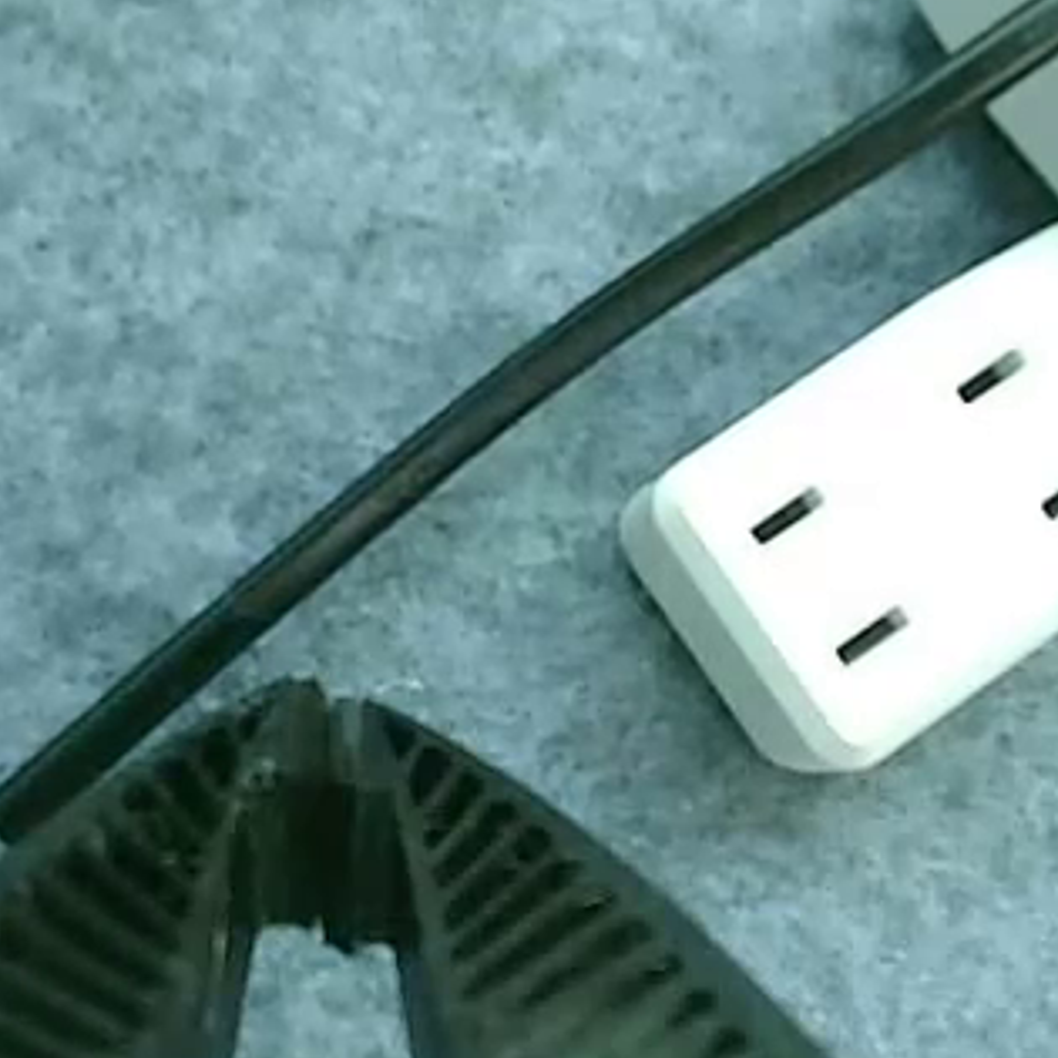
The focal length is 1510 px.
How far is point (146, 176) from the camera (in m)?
0.140
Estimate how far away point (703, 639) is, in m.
0.129
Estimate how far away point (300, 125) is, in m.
0.142
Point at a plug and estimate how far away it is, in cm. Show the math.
Pixel: (901, 525)
Opposite edges: (836, 356), (1044, 641)
Span in the image = sqrt((1044 - 836)^2 + (641 - 356)^2) = 353 px
Real span: about 2.8 cm
Depth = focal length * real span / span in the image = 1510 * 2.8 / 353 = 12.0 cm
